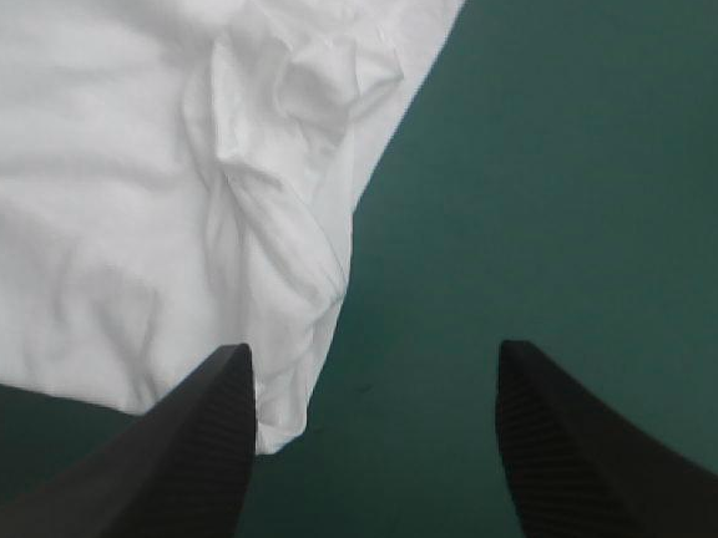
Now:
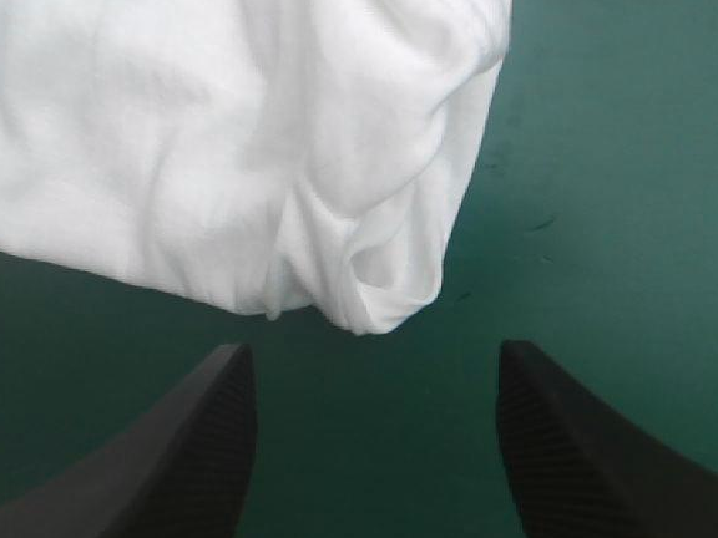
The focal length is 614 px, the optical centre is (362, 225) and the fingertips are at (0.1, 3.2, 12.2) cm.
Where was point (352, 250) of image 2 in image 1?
[261, 401]
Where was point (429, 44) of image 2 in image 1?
[307, 296]
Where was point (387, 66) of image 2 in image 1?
[285, 306]
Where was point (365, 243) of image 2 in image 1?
[268, 397]
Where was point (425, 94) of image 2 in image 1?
[304, 320]
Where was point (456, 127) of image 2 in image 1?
[319, 334]
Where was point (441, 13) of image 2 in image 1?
[313, 282]
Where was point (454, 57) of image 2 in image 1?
[319, 303]
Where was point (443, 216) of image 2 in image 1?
[308, 382]
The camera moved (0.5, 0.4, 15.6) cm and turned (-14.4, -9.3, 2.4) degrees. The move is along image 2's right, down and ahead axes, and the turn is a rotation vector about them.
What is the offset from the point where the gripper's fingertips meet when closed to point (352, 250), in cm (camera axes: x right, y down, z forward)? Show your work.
In image 1: (261, 401)
Lens distortion: small, but the point shifts too little to triangulate reliably
Depth by eye ≈ 17.4 cm
Right of the camera = (x - centre x) * depth / focal length = (352 - 362) * 17.4 / 614 = -0.3 cm
Down from the camera = (y - centre y) * depth / focal length = (250 - 225) * 17.4 / 614 = 0.7 cm
From the fingertips = (right, down, depth) - fingertips = (-0.3, 0.7, 17.4) - (0.1, 3.2, 12.2) = (-0.4, -2.5, 5.2) cm
Between the fingers? no
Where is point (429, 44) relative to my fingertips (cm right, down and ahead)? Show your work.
In image 1: (307, 296)
Lens distortion: small
Without the rotation = (307, 296) rotated by (14.4, 9.3, -2.4) degrees = (407, 141)
Shift in y = 141 - 44 = 97 px
Pixels from centre = 141 - 225 = -84 px
Depth = (focal length * move down - pixels from centre * move ahead) / shift = (614 * 0.4 - (-84) * 15.6) / 97 = (245.6 - (-1310.4)) / 97 = 1556 / 97 = 16.0 cm
Right of the camera = (x - centre x) * depth / focal length = (429 - 362) * 16.0 / 614 = 1.7 cm
Down from the camera = (y - centre y) * depth / focal length = (44 - 225) * 16.0 / 614 = -4.7 cm
From the fingertips = (right, down, depth) - fingertips = (1.7, -4.7, 16.0) - (0.1, 3.2, 12.2) = (1.6, -7.9, 3.8) cm
Between the fingers? no
